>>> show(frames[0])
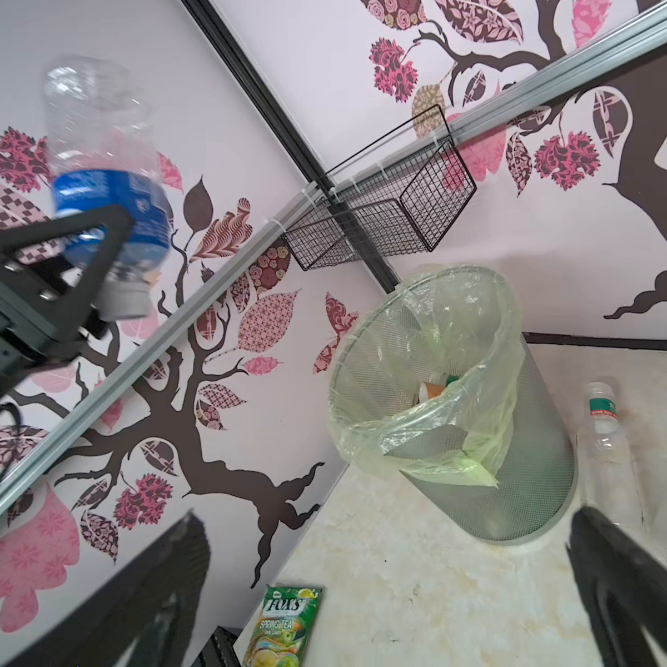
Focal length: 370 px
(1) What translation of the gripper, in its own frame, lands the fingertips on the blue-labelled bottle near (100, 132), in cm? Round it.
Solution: left by 19 centimetres; up by 8 centimetres; forward by 22 centimetres
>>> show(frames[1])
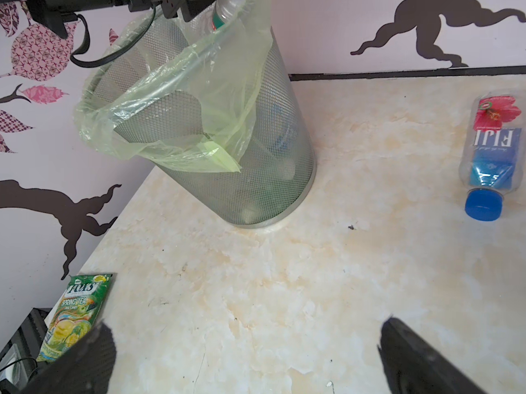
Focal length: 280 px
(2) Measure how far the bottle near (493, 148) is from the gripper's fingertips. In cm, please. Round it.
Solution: 36 centimetres
